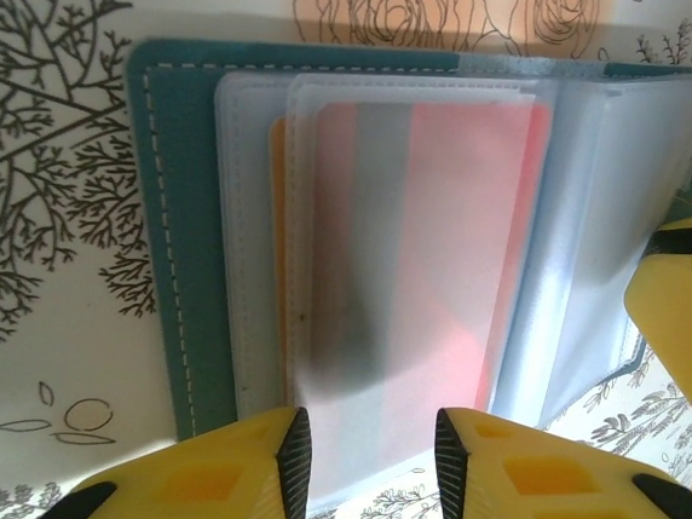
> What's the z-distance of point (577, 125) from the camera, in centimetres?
9.9
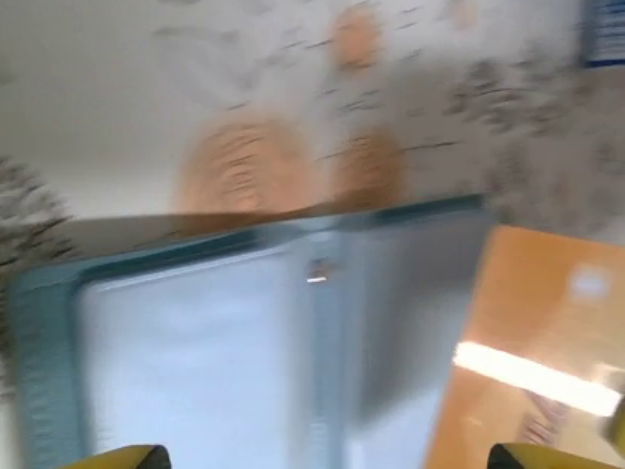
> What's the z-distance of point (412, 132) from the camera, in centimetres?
18.3
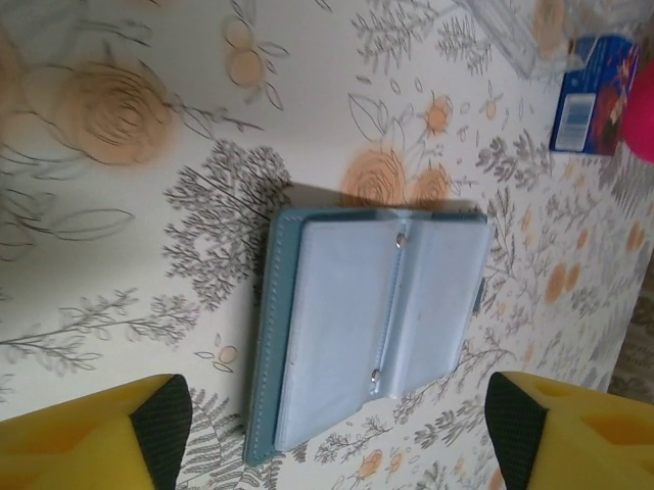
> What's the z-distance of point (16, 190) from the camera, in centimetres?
9.8
